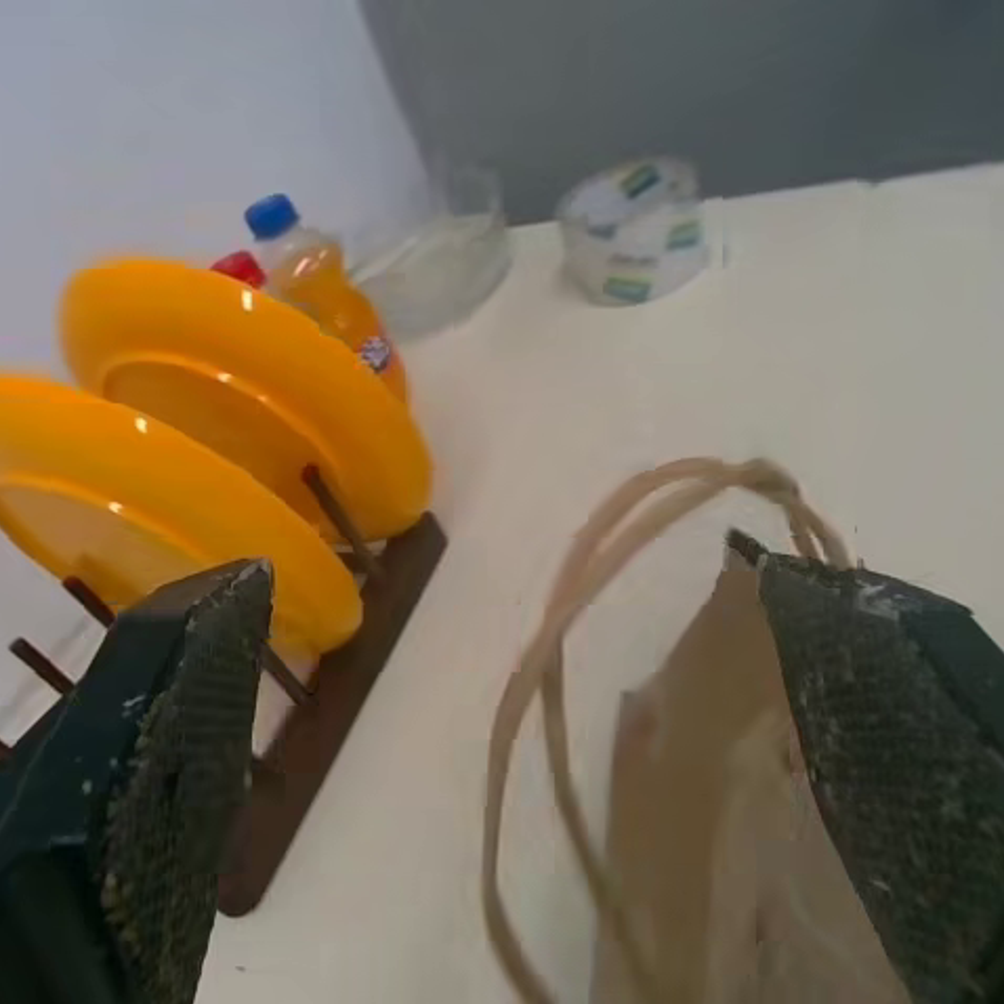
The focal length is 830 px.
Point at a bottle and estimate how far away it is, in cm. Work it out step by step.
Pixel: (301, 261)
Edge pixels: (246, 214), (394, 348)
Apparent size = √((394 − 246)² + (348 − 214)²) = 200 px
Actual size ≈ 12.2 cm
Distance = focal length × actual size / apparent size = 830 × 12.2 / 200 = 50.6 cm
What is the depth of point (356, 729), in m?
0.38
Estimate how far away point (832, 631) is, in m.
0.09
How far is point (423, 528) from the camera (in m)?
0.43
